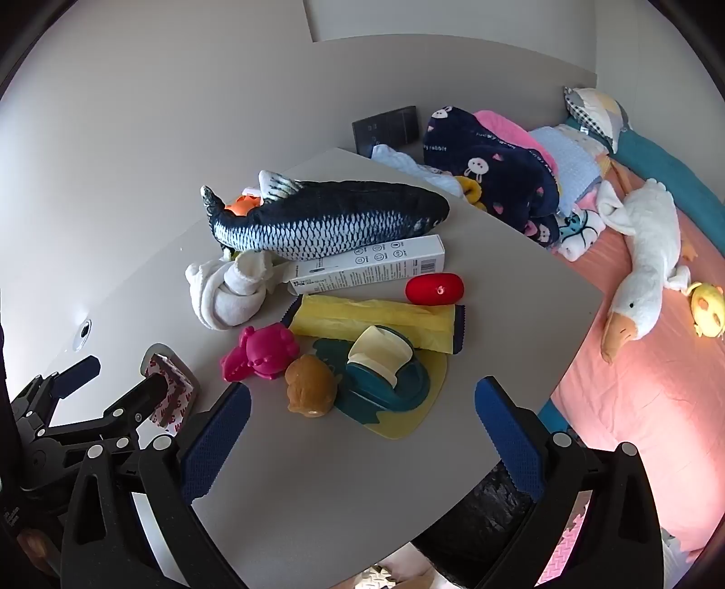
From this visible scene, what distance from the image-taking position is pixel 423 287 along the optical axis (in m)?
0.22

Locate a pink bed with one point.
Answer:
[657,407]

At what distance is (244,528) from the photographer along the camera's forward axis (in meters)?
0.15

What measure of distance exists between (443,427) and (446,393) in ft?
0.08

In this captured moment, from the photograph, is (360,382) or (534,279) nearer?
(360,382)

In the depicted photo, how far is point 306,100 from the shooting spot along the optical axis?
0.37 metres

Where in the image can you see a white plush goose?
(643, 267)

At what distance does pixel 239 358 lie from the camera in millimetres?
199

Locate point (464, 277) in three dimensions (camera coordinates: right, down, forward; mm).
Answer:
(96, -25, 249)

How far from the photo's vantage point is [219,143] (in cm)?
33.7

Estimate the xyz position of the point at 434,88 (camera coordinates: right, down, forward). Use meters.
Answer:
(0.169, -0.507, 0.491)

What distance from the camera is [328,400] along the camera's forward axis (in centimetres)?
18.2

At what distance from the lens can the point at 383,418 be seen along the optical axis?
0.19 meters

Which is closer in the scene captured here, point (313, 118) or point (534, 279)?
point (534, 279)

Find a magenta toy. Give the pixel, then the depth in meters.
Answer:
(261, 354), 0.192 meters

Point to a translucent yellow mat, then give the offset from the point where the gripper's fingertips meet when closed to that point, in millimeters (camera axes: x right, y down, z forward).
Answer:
(407, 421), offset (31, 47, 55)

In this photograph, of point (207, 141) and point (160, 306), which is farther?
point (207, 141)

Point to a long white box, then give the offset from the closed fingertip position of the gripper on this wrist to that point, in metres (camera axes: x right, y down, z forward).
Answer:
[367, 267], offset (0.003, -0.069, 0.110)

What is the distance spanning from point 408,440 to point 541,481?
0.442ft

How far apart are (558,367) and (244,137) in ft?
1.65

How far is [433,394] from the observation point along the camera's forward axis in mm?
193

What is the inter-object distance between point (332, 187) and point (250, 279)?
9.8cm

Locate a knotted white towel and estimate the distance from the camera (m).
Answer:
(226, 292), 0.224 m
